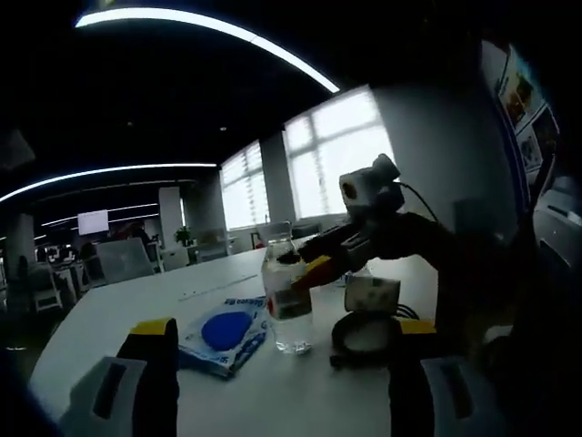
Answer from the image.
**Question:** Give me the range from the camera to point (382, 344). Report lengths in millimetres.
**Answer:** Approximately 202 mm.

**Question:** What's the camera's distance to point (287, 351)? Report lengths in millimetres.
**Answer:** Looks like 226 mm.

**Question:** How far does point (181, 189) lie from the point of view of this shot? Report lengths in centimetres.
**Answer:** It's about 522.6 cm away.

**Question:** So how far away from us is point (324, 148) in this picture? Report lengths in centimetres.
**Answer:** 272.7 cm from the camera.

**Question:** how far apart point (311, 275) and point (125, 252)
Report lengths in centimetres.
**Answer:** Close to 151.4 cm.

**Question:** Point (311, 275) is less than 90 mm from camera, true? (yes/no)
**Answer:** no

